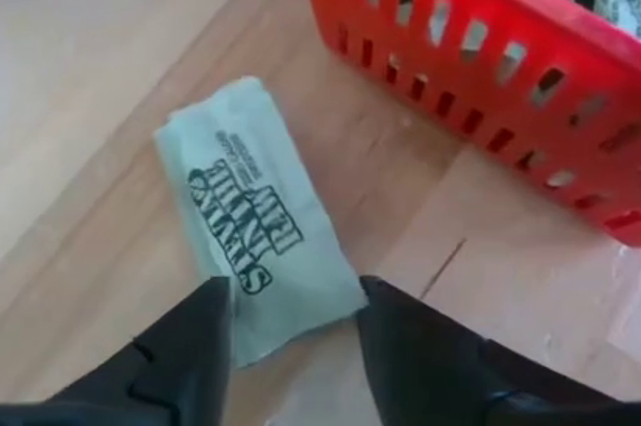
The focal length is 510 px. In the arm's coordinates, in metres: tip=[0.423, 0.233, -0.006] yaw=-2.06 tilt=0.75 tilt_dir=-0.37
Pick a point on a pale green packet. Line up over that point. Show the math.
Pale green packet: at (259, 237)
Going straight down, the gripper lands at: (305, 305)
Offset right in the picture ≈ -0.009 m
Offset up in the picture ≈ 0.015 m
Picture right, in the arm's axes = (cos(yaw), sin(yaw)) = (cos(-2.06), sin(-2.06)) = (-0.470, -0.883)
Picture up, in the arm's axes = (-sin(yaw), cos(yaw)) = (0.883, -0.470)
Move = offset right · picture right + offset up · picture up = -0.009 · (-0.470, -0.883) + 0.015 · (0.883, -0.470) = (0.017, 0.001) m
Goal = tip + move = (0.423, 0.233) + (0.017, 0.001) = (0.440, 0.234) m
Length of the move = √(0.017² + 0.001²) = 0.017 m
Lined up before moving (within 0.02 m)? 0.017 < 0.02, so yes
